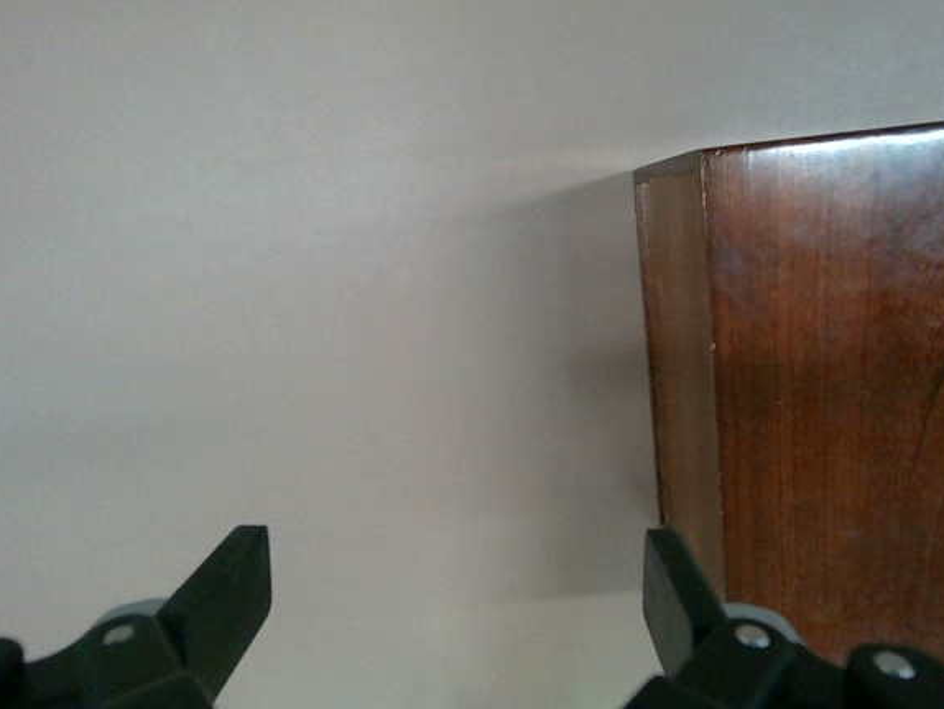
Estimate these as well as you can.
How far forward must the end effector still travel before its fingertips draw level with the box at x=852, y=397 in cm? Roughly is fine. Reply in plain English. The box at x=852, y=397: 22 cm.
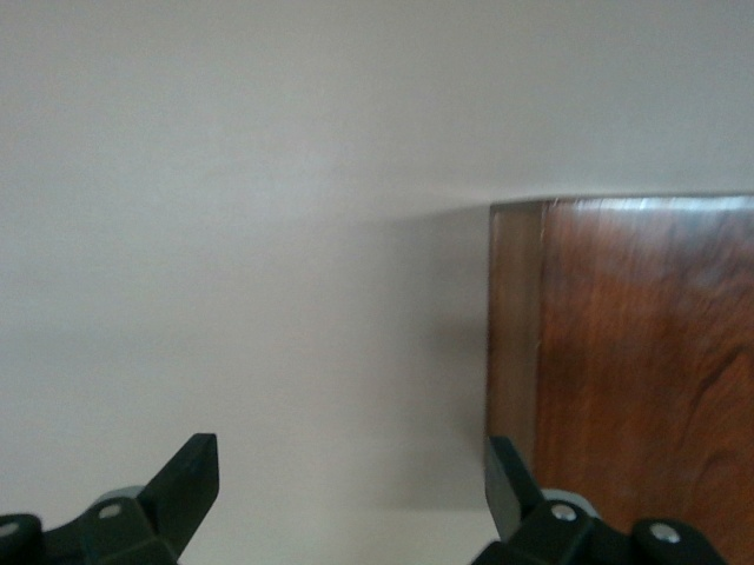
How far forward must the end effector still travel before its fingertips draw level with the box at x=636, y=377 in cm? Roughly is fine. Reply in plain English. The box at x=636, y=377: 20 cm.
